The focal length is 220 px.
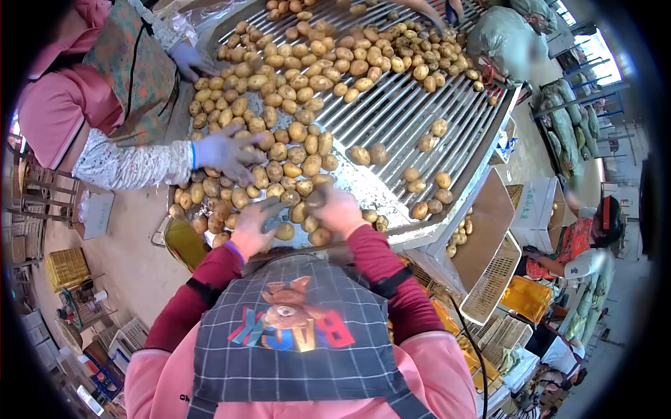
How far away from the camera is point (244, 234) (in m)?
0.395

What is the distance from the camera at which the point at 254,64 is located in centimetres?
46.6

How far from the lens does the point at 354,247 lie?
0.413m

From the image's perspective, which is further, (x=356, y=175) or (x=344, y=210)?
(x=356, y=175)

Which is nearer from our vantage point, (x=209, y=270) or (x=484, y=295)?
(x=209, y=270)

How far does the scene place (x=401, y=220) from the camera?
57.5 cm

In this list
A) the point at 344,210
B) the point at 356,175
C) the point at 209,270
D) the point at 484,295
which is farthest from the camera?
the point at 484,295

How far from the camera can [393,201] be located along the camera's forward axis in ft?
1.885

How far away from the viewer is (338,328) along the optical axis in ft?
0.733

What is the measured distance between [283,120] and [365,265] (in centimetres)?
41.6

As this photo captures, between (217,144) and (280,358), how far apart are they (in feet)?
1.432

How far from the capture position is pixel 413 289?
332mm

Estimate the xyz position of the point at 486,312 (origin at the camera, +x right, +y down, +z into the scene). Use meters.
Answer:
(0.906, 0.613, 0.878)

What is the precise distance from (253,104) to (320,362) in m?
0.601

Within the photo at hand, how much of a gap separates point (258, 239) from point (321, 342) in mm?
252

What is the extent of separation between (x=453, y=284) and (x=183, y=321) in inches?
28.08

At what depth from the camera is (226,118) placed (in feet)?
1.610

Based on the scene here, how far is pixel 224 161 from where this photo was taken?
1.480ft

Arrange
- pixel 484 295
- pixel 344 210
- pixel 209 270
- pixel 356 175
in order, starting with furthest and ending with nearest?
1. pixel 484 295
2. pixel 356 175
3. pixel 344 210
4. pixel 209 270

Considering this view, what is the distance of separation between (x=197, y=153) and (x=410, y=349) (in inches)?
20.80

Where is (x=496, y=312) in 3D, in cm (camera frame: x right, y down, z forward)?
(142.8, 91.0, 124.5)

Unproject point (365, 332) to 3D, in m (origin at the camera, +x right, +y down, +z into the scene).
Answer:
(0.044, 0.150, 0.220)
